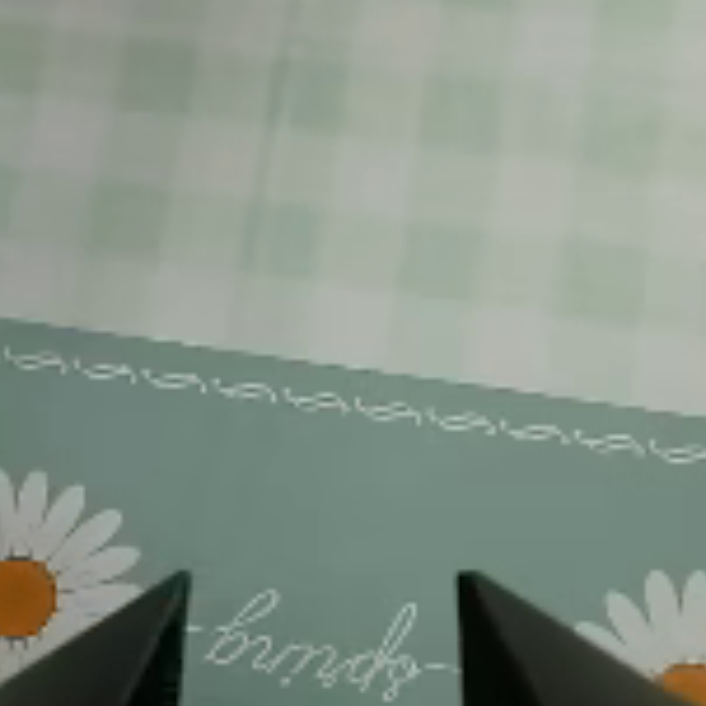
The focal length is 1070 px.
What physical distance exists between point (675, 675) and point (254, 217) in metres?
0.298

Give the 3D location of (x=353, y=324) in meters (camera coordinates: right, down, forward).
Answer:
(0.000, -0.014, 0.532)

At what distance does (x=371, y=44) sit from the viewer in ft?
1.871

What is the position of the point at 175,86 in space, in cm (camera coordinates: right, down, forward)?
(-9.4, -14.1, 56.8)

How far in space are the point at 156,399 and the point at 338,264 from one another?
0.114 metres

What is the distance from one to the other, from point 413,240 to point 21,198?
205mm

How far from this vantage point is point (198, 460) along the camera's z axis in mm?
515

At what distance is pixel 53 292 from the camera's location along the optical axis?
21.28 inches

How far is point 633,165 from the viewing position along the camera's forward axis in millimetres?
549

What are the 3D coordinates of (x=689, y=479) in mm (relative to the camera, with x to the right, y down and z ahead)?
(156, 59, 502)

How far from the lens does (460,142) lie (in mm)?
556

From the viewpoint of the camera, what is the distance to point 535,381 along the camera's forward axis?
1.707ft

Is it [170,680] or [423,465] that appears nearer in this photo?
[170,680]

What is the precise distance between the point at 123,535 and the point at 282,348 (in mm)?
119

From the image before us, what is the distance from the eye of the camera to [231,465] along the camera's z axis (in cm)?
51.4

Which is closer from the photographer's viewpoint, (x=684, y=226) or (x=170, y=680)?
(x=170, y=680)

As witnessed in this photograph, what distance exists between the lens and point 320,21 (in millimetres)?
575

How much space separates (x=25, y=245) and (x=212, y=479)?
158 millimetres

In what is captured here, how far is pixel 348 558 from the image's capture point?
19.69 inches

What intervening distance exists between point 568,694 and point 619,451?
37.9 centimetres

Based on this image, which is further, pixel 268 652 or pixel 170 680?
pixel 268 652
